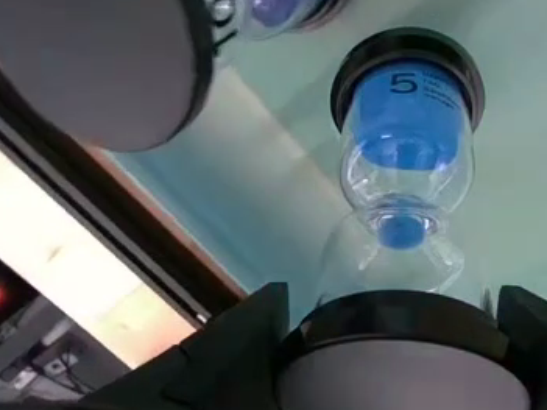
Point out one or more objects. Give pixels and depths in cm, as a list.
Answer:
- blue sand timer [404, 151]: 12.1 cm

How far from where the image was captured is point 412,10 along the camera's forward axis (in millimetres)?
163

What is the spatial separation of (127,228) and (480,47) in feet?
0.601

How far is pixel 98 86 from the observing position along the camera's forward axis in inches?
3.92

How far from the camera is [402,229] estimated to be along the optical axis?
10.0 cm

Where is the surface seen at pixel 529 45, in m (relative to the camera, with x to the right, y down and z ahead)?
(0.082, -0.051, 0.153)

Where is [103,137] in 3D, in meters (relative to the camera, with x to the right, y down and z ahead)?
(-0.033, -0.013, 0.106)

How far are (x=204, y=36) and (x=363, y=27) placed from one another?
9.9 cm

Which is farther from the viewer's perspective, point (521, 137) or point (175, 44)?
point (521, 137)

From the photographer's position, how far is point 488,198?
18.6 cm

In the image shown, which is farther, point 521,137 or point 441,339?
point 521,137

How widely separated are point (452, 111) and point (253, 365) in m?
0.086

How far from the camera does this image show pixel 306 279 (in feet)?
0.824

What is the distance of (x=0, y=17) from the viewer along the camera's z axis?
10.0cm

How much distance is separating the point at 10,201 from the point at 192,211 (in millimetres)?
127

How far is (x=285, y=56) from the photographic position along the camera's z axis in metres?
0.192

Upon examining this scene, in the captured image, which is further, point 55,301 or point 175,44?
point 55,301

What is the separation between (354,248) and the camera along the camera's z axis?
3.84 inches
